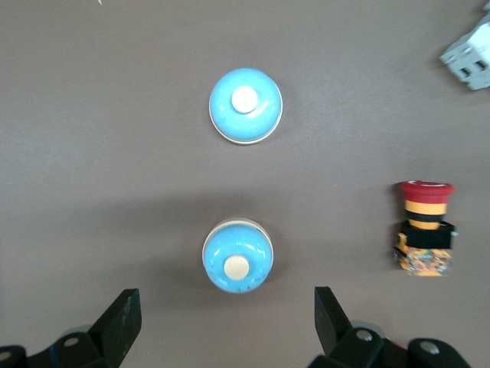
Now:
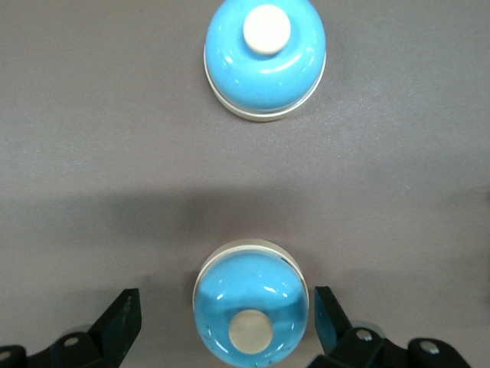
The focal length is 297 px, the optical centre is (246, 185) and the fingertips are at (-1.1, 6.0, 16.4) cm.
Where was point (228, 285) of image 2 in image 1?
[223, 243]
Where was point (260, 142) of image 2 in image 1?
[244, 157]
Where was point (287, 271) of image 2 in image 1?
[259, 236]
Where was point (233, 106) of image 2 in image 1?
[227, 137]
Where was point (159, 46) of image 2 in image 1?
[181, 98]
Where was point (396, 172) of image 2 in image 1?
[328, 176]
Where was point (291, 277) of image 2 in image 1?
[262, 240]
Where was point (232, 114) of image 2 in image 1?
[227, 140]
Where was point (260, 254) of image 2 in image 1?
[243, 226]
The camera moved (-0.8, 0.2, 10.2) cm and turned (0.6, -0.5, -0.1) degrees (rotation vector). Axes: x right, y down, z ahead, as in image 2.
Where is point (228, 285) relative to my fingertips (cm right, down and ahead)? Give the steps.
Match in image 1: (223, 243)
Lens distortion: small
Without the rotation = (223, 243) rotated by (-0.6, 0.5, 0.1) degrees = (225, 246)
Parallax in y = 246 − 285 = -39 px
Pixels from centre = 246 − 185 = 61 px
Depth = (focal length × move down − pixels from centre × move ahead) ÷ parallax = (297 × 0.2 − 61 × 10.2) ÷ (-39) = (59.4 − 622.2) ÷ (-39) = -562.8 ÷ (-39) = 14.4 cm
Right of the camera = (x − centre x) × depth ÷ focal length = (228 − 246) × 14.4 ÷ 297 = -0.9 cm
Down from the camera = (y − centre y) × depth ÷ focal length = (285 − 185) × 14.4 ÷ 297 = 4.8 cm
From the fingertips = (right, down, depth) − fingertips = (-0.9, 4.8, 14.4) − (-1.1, 6.0, 16.4) = (0.2, -1.2, -2.0) cm
Between the fingers? maybe
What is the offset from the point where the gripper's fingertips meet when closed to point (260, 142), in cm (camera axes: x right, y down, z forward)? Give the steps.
Match in image 1: (244, 157)
Lens distortion: small
Without the rotation = (244, 157) rotated by (-0.6, 0.5, 0.1) degrees = (247, 160)
Parallax in y = 160 − 142 = 18 px
Pixels from centre = 160 − 185 = -25 px
Depth = (focal length × move down − pixels from centre × move ahead) ÷ parallax = (297 × 0.2 − (-25) × 10.2) ÷ 18 = (59.4 − (-255)) ÷ 18 = 314.4 ÷ 18 = 17.5 cm
Right of the camera = (x − centre x) × depth ÷ focal length = (260 − 246) × 17.5 ÷ 297 = 0.8 cm
Down from the camera = (y − centre y) × depth ÷ focal length = (142 − 185) × 17.5 ÷ 297 = -2.5 cm
From the fingertips = (right, down, depth) − fingertips = (0.8, -2.5, 17.5) − (-1.1, 6.0, 16.4) = (1.9, -8.5, 1.1) cm
Between the fingers? no
